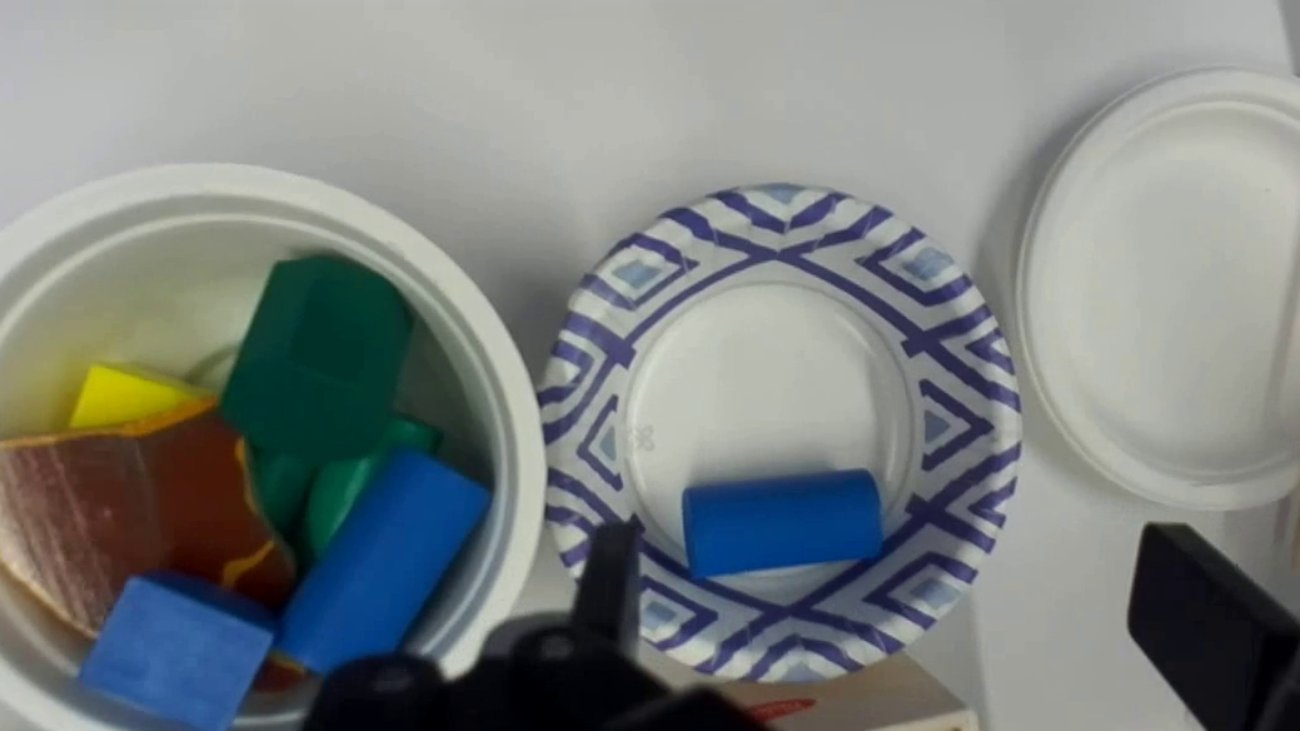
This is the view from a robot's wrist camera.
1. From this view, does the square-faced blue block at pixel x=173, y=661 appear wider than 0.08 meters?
No.
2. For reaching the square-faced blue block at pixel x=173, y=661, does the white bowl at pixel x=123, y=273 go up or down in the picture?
Down.
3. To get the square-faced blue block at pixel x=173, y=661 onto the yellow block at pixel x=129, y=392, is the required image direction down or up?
Up.
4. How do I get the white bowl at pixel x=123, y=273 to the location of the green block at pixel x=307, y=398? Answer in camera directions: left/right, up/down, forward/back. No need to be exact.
Right: 0.05 meters, down: 0.03 meters, back: 0.01 meters.
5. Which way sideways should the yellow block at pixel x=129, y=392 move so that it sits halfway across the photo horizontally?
Right.
